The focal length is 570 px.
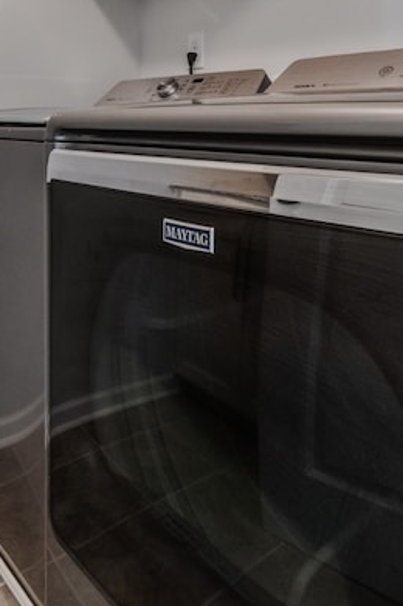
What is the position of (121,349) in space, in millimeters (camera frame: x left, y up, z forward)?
(112, -53, 800)

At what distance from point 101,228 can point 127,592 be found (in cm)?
49

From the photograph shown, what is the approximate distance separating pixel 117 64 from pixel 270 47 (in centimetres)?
59

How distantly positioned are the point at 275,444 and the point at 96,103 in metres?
1.54

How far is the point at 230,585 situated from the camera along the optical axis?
2.40 ft

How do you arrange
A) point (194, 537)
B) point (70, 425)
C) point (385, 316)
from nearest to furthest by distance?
point (385, 316) → point (194, 537) → point (70, 425)

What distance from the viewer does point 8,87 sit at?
160cm

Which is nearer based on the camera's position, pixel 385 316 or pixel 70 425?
pixel 385 316

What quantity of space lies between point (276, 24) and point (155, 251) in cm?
113

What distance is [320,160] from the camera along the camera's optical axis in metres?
0.52

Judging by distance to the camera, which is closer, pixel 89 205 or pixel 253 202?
pixel 253 202

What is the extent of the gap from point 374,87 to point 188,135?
80 cm

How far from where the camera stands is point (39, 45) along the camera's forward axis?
163cm

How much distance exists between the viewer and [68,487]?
94 centimetres

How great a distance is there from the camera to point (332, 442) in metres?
0.58

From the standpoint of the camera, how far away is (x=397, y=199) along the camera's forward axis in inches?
18.2

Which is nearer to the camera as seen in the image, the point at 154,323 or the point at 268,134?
the point at 268,134

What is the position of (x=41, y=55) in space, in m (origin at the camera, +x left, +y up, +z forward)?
(0.51, 0.79, 1.64)

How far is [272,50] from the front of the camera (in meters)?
1.54

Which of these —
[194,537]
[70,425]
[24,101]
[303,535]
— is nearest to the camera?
[303,535]

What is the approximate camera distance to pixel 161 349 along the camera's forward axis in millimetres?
738

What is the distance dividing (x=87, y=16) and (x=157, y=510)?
155 centimetres

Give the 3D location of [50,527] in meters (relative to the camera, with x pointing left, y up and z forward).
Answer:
(0.25, -0.35, 1.01)
